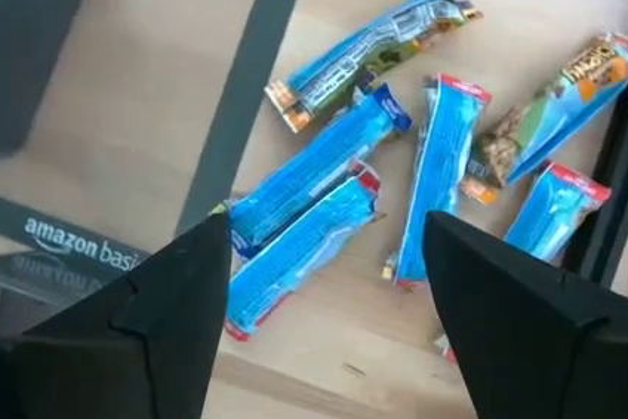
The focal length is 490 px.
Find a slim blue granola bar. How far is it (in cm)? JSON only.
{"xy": [348, 138], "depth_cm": 28.6}
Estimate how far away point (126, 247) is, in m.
0.314
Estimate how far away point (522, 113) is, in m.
0.277
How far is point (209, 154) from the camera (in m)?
0.311
